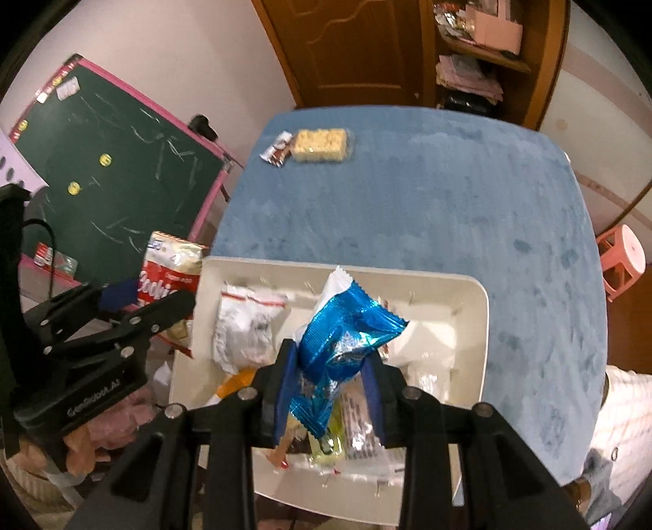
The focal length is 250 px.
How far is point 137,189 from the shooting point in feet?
1.483

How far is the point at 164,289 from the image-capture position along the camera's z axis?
0.143 metres

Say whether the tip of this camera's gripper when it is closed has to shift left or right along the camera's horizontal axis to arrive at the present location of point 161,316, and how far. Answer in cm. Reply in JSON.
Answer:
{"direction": "left", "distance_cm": 9.7}

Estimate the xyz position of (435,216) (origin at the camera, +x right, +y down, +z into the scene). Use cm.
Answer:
(15.0, -8.9, 31.4)

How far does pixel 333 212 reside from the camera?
1.154 ft

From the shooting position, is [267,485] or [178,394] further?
[178,394]

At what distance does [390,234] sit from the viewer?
0.321 meters

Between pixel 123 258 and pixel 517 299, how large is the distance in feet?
2.504

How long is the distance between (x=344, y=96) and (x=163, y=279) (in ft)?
5.475

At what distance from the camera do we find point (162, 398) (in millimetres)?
672

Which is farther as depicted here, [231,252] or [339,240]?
[231,252]

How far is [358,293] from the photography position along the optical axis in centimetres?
11.1

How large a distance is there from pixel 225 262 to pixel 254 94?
125.7 cm

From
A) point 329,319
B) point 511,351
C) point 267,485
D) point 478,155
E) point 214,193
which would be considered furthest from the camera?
point 214,193

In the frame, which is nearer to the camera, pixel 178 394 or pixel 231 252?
pixel 178 394

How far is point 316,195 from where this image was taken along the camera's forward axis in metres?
0.368

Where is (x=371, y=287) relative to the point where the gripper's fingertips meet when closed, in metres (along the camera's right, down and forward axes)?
(0.046, -0.030, 0.135)

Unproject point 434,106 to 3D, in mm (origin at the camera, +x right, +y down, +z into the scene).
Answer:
(650, -1058, 1132)

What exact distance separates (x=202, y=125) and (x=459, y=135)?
2.097ft

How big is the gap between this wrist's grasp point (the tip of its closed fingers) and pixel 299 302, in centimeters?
19.2

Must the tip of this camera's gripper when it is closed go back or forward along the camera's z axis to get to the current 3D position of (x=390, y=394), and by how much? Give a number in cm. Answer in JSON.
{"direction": "back", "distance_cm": 5.5}

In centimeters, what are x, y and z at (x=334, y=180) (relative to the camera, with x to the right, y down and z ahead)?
(1.2, -15.8, 37.1)

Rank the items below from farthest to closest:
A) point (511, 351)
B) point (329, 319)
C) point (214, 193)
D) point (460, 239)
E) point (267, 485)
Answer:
point (214, 193) → point (460, 239) → point (511, 351) → point (267, 485) → point (329, 319)

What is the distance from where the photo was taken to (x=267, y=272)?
0.282m

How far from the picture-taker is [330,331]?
0.109 m

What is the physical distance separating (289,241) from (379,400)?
0.995 ft
